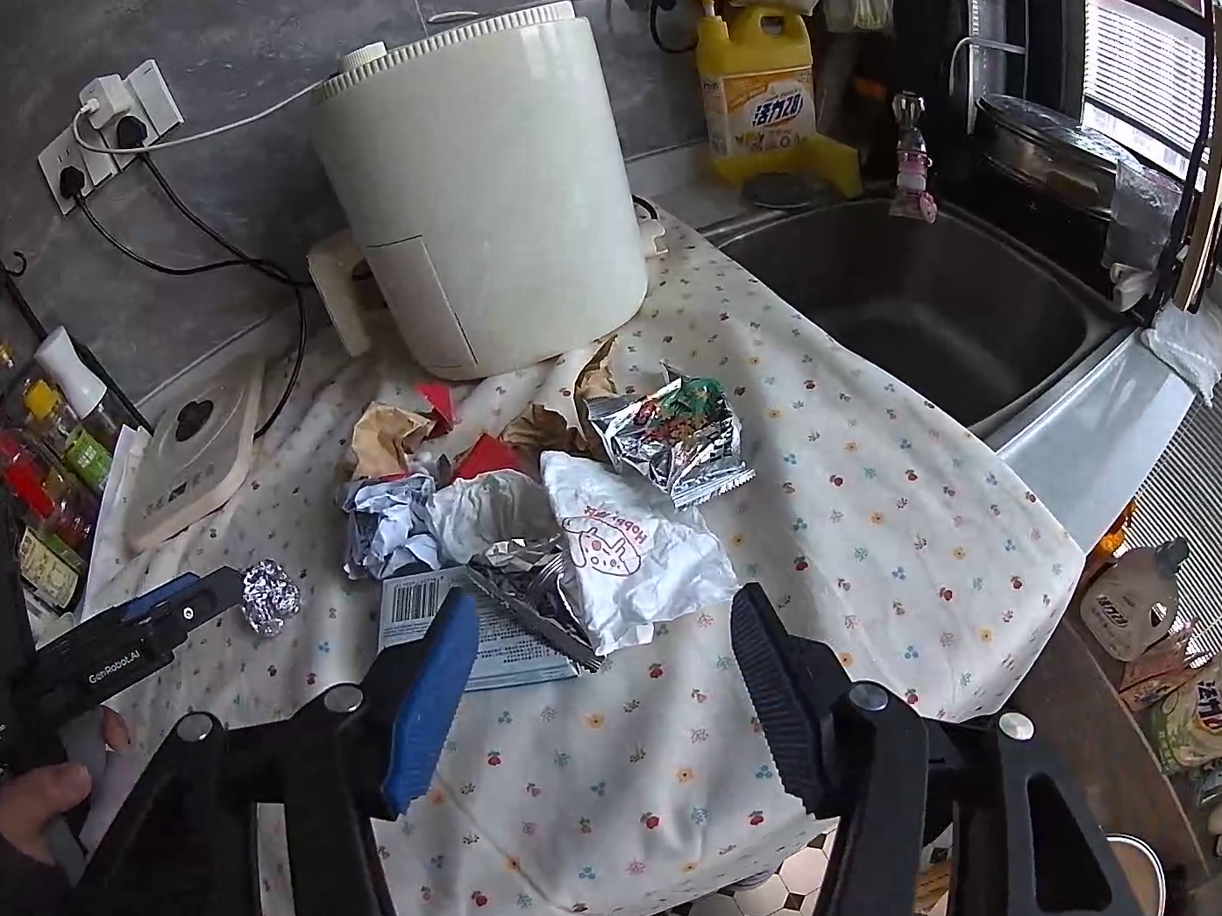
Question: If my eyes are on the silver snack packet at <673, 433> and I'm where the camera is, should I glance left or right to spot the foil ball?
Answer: left

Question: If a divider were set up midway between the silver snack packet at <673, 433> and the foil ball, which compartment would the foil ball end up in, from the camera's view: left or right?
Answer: left

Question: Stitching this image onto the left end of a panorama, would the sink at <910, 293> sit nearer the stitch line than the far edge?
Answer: yes

